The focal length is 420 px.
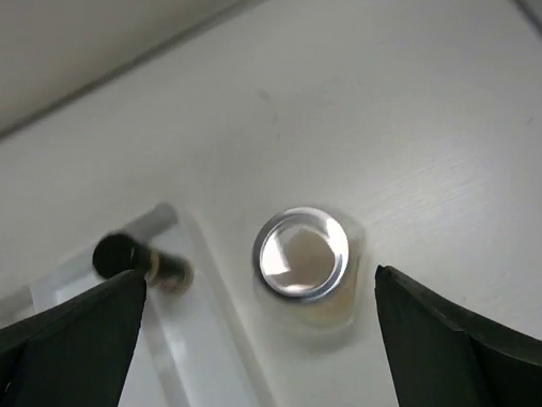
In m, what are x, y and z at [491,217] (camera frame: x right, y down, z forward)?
(0.187, 0.012, 0.355)

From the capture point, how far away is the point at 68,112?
52.6cm

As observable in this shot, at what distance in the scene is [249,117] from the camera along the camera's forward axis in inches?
17.79

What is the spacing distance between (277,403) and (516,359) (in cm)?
32.4

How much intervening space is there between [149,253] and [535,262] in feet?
1.02

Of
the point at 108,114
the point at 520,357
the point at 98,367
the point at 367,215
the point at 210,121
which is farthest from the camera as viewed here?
the point at 108,114

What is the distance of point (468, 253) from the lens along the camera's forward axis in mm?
351

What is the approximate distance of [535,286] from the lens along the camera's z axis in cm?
33.0

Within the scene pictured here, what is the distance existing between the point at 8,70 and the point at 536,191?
1.833 ft

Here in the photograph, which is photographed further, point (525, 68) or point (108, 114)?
point (108, 114)

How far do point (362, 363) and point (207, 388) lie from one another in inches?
5.51

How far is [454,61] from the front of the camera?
409 millimetres

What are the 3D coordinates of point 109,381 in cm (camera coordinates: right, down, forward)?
(-4.5, 5.0, 11.6)

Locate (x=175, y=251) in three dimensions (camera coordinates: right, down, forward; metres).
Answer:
(-0.095, 0.048, 0.423)

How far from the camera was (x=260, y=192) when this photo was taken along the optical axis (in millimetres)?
421

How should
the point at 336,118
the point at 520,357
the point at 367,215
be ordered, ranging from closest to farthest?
the point at 520,357 → the point at 367,215 → the point at 336,118

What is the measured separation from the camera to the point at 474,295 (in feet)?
1.12

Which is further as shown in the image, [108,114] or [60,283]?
[108,114]

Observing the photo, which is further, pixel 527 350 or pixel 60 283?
pixel 60 283

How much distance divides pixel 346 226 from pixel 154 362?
0.22 m

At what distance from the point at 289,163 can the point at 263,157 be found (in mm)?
28

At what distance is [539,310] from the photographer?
324 millimetres

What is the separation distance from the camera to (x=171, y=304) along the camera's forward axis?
0.41 meters
